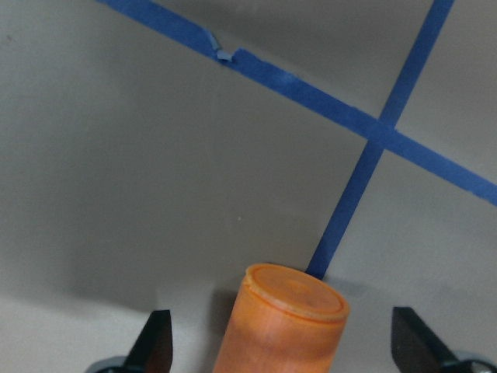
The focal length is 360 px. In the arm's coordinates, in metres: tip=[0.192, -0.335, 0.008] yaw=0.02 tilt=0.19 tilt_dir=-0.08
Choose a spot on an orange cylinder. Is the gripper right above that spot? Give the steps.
Orange cylinder: at (289, 318)
Where the gripper would land: (278, 317)
Error right in the picture ≈ -0.005 m (measured parallel to the ground, though from here the point appears right of the landing spot)
Error up in the picture ≈ 0.017 m
Picture right, in the arm's axes = (cos(yaw), sin(yaw)) = (cos(0.02), sin(0.02)) = (1.000, 0.020)
Picture up, in the arm's axes = (-sin(yaw), cos(yaw)) = (-0.020, 1.000)
Move = error right · picture right + error up · picture up = -0.005 · (1.000, 0.020) + 0.017 · (-0.020, 1.000) = (-0.005, 0.017) m
New position = tip + move = (0.192, -0.335) + (-0.005, 0.017) = (0.187, -0.318) m
Distance to move = √((-0.005)² + 0.017²) = 0.018 m
Lined up (within 0.02 m)? 0.018 < 0.02, so yes
